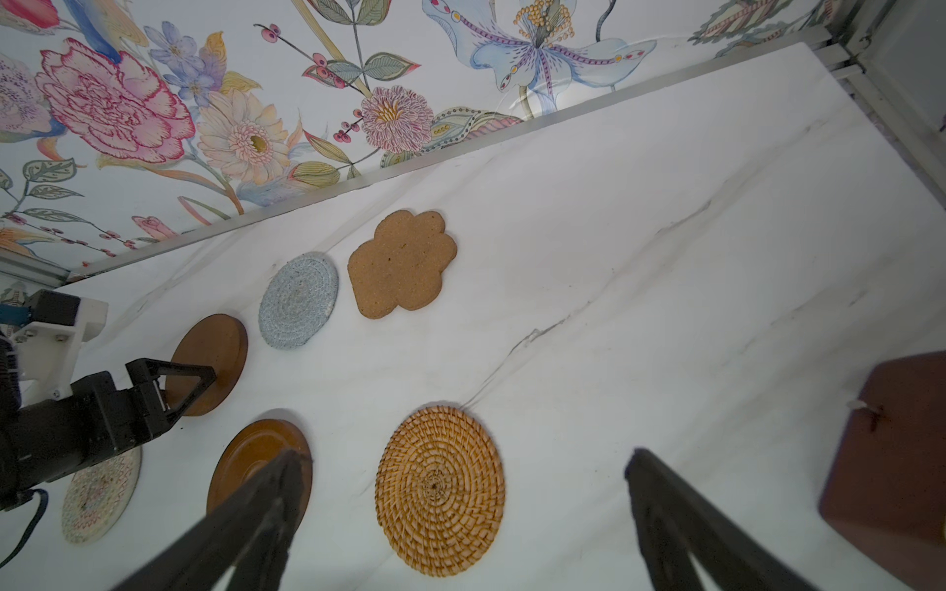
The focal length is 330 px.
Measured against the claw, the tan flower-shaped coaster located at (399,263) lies left.
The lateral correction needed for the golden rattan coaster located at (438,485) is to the left.
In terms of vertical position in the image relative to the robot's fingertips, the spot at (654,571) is further down.
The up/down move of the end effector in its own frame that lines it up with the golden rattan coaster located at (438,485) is 16.0 cm down.
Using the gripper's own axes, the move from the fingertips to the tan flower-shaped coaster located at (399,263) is 6.9 cm left, 5.0 cm down and 25.8 cm forward.
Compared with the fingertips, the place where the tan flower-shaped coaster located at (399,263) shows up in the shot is higher.
